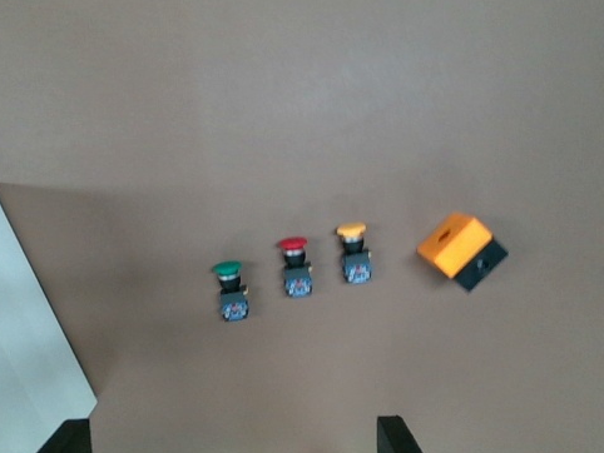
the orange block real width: 7.4 centimetres.
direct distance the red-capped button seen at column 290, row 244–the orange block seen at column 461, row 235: 21.4 centimetres.
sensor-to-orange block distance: 59.2 centimetres.
